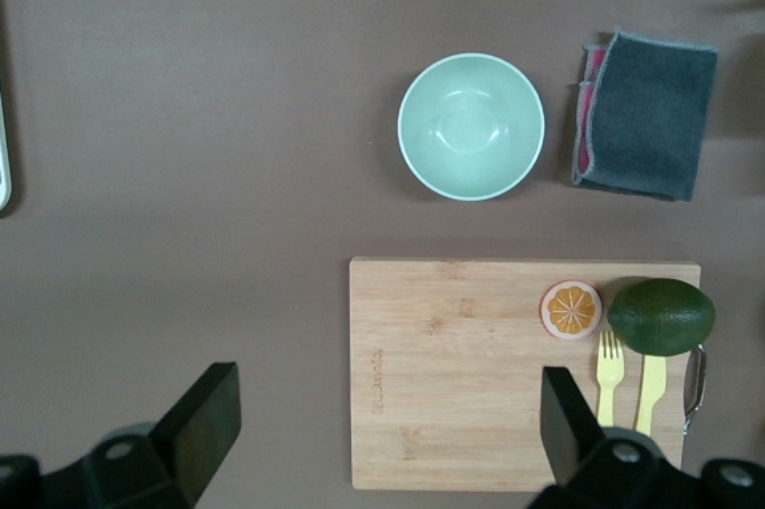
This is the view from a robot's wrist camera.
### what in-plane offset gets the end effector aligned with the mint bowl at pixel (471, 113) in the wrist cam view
5.1 centimetres right, 9.5 centimetres up

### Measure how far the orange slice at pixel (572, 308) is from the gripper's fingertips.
approx. 35.1 centimetres

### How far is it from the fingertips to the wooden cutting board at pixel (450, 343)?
approx. 33.8 centimetres

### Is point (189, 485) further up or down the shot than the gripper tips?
down

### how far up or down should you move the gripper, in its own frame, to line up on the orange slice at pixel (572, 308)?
8.5 centimetres down

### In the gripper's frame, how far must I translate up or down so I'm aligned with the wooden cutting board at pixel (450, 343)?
12.1 centimetres down

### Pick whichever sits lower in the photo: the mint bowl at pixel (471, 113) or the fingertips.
the fingertips

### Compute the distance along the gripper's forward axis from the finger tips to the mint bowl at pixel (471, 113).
approx. 30.4 centimetres

